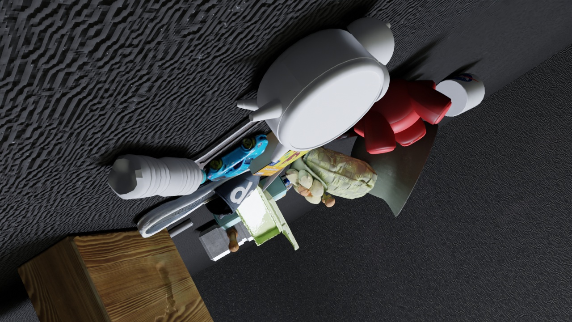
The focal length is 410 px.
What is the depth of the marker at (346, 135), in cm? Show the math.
Edge pixels: (335, 139), (357, 134)
Actual size across the line of sight ≈ 5.2 cm
Size in the image = √((357 − 335)² + (139 − 134)²) = 23 px
Distance = focal length × actual size ÷ size in the image = 410 × 5.2 ÷ 23 = 92.7 cm
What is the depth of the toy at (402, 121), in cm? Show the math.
Edge pixels: (434, 82), (366, 150)
Actual size across the line of sight ≈ 17.6 cm
Size in the image = √((434 − 366)² + (150 − 82)²) = 96 px
Distance = focal length × actual size ÷ size in the image = 410 × 17.6 ÷ 96 = 75.2 cm
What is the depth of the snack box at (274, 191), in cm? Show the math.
Edge pixels: (217, 223), (286, 182)
Actual size across the line of sight ≈ 18.5 cm
Size in the image = √((286 − 217)² + (223 − 182)²) = 80 px
Distance = focal length × actual size ÷ size in the image = 410 × 18.5 ÷ 80 = 94.8 cm
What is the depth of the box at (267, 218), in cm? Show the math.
Edge pixels: (256, 187), (297, 249)
Actual size across the line of sight ≈ 16.1 cm
Size in the image = √((297 − 256)² + (249 − 187)²) = 74 px
Distance = focal length × actual size ÷ size in the image = 410 × 16.1 ÷ 74 = 89.2 cm
